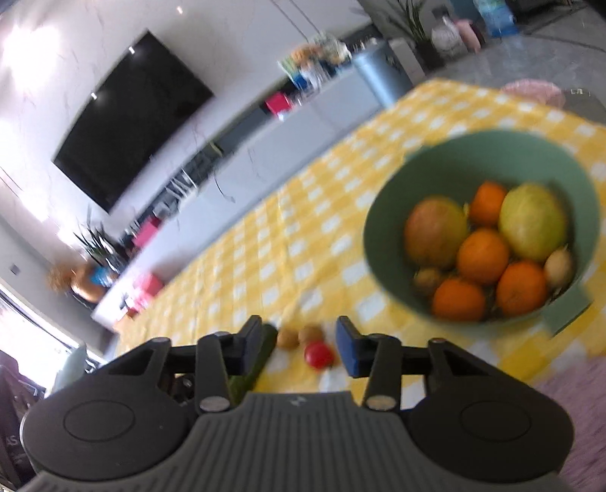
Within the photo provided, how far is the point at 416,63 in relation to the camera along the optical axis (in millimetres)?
1410

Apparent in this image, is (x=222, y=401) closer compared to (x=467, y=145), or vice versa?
(x=222, y=401)

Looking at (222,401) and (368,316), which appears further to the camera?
(368,316)

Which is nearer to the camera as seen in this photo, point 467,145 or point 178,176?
point 467,145

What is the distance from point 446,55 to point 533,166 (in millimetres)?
1944

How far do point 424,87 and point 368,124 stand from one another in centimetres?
16.6

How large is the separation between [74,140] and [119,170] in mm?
461

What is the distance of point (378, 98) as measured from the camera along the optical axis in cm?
145.2

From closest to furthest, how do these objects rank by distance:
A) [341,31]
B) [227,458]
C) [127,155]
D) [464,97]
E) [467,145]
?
[227,458]
[467,145]
[464,97]
[341,31]
[127,155]

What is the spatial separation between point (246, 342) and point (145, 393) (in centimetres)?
4.9

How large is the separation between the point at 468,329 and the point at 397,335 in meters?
0.109

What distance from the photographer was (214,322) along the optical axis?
455 millimetres

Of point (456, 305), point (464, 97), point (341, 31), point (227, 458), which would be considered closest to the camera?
point (227, 458)

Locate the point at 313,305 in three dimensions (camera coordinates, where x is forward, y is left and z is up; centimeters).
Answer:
(33.6, -1.8, -6.1)

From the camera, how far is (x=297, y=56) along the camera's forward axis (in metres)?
1.496

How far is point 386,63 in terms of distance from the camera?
47.66 inches

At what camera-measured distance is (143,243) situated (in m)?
2.003

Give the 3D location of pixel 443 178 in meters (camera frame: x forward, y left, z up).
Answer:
(0.253, -0.146, 0.076)

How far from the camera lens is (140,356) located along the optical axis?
2.85 inches

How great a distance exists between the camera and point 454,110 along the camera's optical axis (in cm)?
38.9

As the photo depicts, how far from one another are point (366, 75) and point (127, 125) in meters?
1.550

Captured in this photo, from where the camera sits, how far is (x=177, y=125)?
1.614 meters

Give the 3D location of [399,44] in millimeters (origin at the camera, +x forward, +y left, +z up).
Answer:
(1309, -621, 1295)
